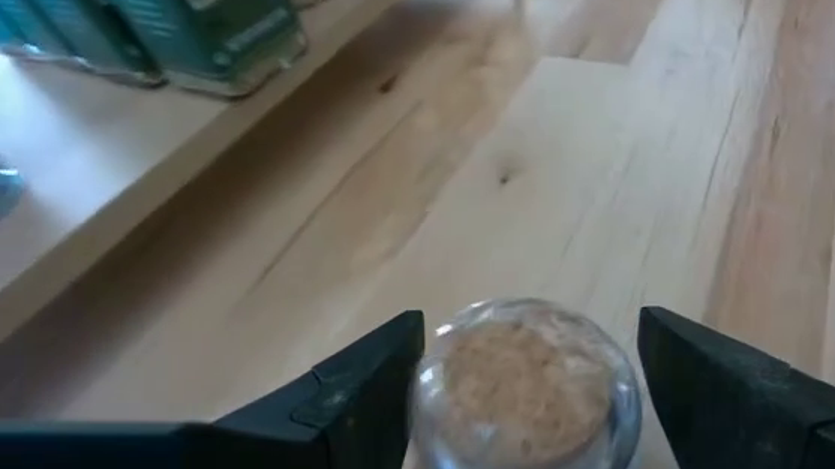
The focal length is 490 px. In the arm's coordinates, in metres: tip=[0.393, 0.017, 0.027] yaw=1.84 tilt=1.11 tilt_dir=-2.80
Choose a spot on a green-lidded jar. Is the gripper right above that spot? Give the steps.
Green-lidded jar: at (212, 18)
Spot straight below the gripper: (538, 394)
Error right in the picture ≈ -0.091 m
Error up in the picture ≈ 0.098 m
Picture right, in the arm's axes = (cos(yaw), sin(yaw)) = (cos(1.84), sin(1.84)) = (-0.266, 0.964)
Picture up, in the arm's axes = (-sin(yaw), cos(yaw)) = (-0.964, -0.266)
Move = error right · picture right + error up · picture up = -0.091 · (-0.266, 0.964) + 0.098 · (-0.964, -0.266) = (-0.070, -0.114) m
Target = tip + move = (0.393, 0.017) + (-0.070, -0.114) = (0.323, -0.097) m
Length of the move = √((-0.070)² + (-0.114)²) = 0.134 m
Lined up (within 0.02 m)? 0.134 ≥ 0.02, so no
